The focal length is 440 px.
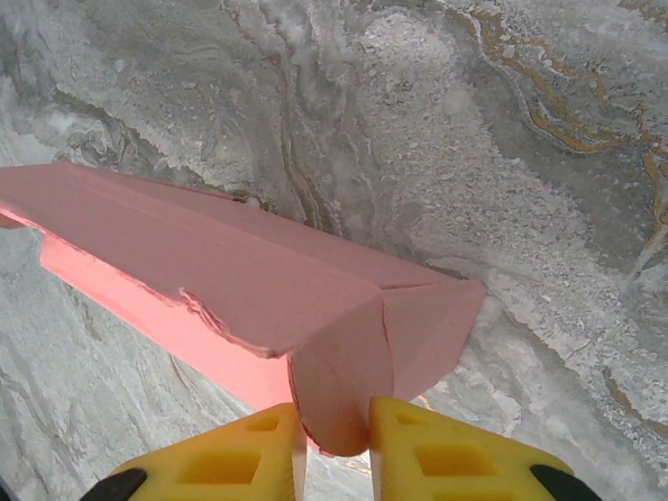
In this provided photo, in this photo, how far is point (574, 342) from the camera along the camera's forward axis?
17.0 centimetres

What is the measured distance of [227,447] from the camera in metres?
0.071

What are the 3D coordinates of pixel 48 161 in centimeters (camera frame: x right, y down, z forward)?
(-24.4, -7.6, 37.1)

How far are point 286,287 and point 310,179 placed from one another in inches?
6.03

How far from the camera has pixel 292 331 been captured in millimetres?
76

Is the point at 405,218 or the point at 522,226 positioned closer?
the point at 522,226

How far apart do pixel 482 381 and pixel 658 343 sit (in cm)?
6.5

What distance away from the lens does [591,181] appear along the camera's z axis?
0.560ft

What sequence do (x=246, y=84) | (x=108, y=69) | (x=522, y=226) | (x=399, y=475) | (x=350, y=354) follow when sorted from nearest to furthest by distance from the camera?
(x=399, y=475) → (x=350, y=354) → (x=522, y=226) → (x=246, y=84) → (x=108, y=69)

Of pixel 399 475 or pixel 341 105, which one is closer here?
pixel 399 475

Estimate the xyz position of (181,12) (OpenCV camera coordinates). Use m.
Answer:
(-0.104, -0.162, 0.298)

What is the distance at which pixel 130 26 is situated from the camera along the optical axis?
325 mm

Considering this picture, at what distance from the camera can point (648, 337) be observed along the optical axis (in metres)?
0.158

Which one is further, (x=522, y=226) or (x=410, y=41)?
(x=410, y=41)

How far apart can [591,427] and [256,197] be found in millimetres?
195

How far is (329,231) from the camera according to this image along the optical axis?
0.228 metres

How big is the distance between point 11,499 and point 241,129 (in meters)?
0.374

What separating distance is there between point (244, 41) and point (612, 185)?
21.6cm

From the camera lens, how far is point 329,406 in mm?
83

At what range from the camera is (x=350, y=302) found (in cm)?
8.7

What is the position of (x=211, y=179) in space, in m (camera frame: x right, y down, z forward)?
(-0.076, -0.044, 0.273)

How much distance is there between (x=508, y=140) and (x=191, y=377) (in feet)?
0.729

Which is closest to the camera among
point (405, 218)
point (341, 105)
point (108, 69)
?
point (405, 218)
